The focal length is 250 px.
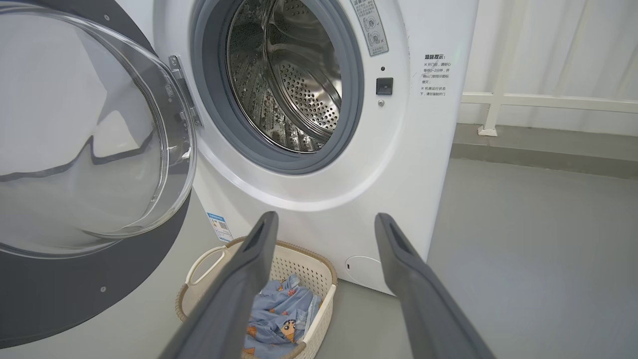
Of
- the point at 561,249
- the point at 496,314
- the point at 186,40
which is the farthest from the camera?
the point at 561,249

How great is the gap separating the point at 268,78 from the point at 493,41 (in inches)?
33.02

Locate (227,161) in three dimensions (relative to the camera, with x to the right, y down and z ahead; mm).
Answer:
(-198, -41, 542)

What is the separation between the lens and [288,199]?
0.529m

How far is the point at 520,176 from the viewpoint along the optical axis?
88.8 cm

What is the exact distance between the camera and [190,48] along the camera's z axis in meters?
0.417

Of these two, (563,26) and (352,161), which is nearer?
(352,161)

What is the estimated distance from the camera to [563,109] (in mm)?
930

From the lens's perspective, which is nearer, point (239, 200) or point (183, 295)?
point (183, 295)

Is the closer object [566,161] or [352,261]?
[352,261]

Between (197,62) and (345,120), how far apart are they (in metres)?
0.284

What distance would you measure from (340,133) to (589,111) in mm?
1149

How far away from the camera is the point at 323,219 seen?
0.492 m

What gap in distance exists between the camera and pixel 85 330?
1.809ft

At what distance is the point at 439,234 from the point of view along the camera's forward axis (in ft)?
2.267

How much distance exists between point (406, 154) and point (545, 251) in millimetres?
572

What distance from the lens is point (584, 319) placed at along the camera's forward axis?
463 mm

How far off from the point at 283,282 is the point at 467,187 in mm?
711

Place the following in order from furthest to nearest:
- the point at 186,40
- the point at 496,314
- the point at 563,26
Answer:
1. the point at 563,26
2. the point at 496,314
3. the point at 186,40

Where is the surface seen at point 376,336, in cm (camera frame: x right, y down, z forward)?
(11.7, 31.3, 48.8)

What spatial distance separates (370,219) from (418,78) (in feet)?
0.801

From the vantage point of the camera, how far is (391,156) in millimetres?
363

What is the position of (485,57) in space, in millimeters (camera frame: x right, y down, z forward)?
(631, -460, 902)
